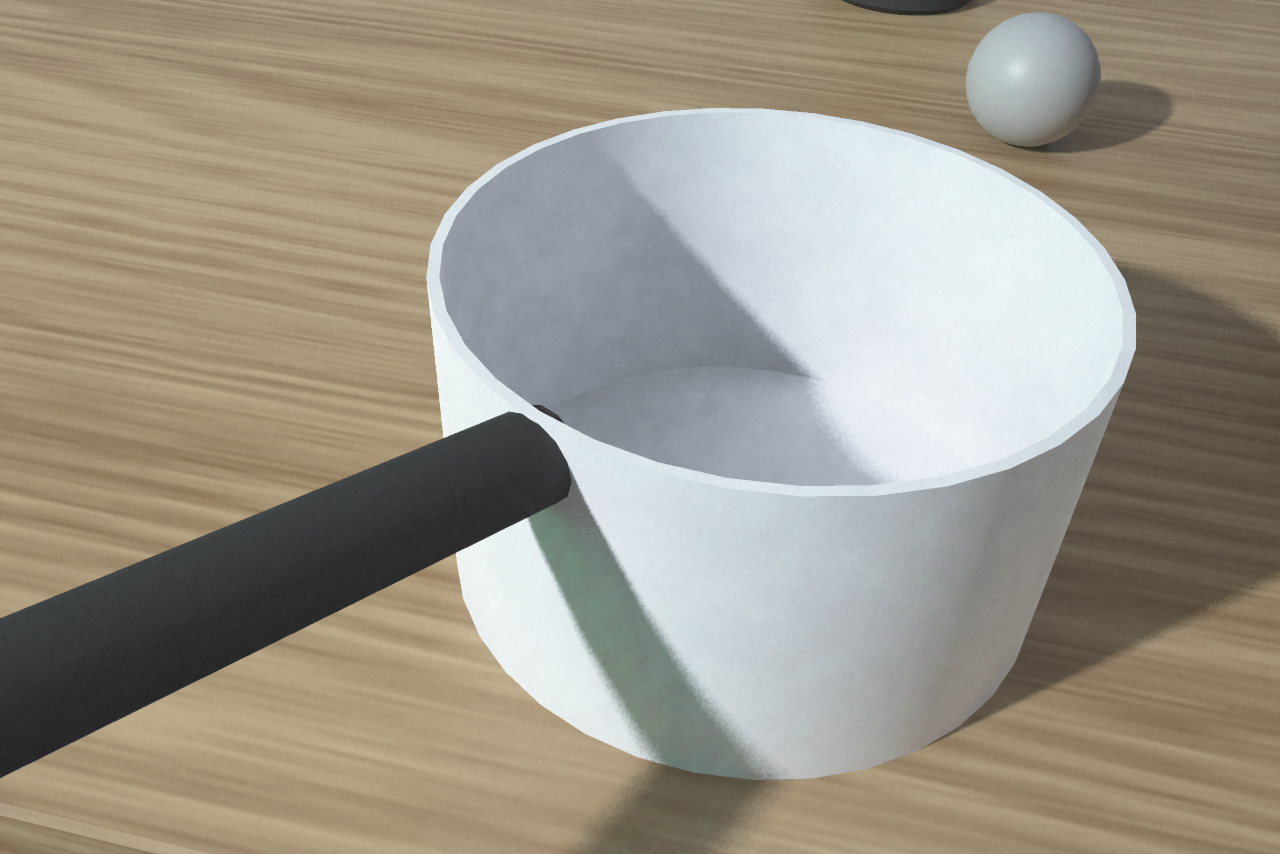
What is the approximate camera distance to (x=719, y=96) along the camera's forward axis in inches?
23.87

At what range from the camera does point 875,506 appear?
253 millimetres

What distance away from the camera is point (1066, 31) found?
54.3 cm

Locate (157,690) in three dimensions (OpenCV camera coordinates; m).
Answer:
(-0.076, 0.041, 0.203)

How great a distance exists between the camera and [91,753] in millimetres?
310

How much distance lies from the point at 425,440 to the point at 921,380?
0.157 meters

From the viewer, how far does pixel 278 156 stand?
543mm

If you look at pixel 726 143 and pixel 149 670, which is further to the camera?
pixel 726 143

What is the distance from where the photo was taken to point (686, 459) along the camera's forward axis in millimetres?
397

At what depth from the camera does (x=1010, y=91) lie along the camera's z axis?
545 millimetres

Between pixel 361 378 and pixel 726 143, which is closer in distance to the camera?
pixel 726 143

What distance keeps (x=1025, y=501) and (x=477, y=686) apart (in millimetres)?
145

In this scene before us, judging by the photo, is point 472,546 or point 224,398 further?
point 224,398

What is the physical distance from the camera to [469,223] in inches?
13.23

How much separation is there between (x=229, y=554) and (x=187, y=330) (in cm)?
25.4

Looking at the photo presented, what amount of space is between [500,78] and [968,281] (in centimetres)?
31.0

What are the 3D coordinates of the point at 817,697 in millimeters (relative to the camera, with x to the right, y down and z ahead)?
(40, 61, 292)
